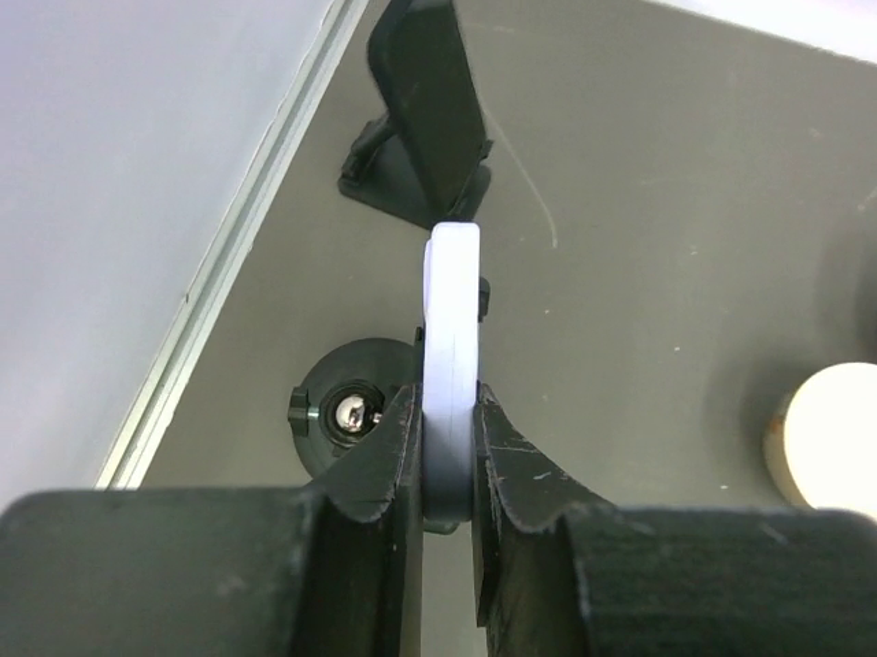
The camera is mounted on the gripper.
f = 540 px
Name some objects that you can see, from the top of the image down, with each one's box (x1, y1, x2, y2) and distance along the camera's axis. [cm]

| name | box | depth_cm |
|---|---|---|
| black phone stand | [338, 51, 492, 230] | 44.1 |
| white cylindrical object | [422, 223, 480, 521] | 12.6 |
| white cylindrical object | [765, 363, 877, 520] | 33.8 |

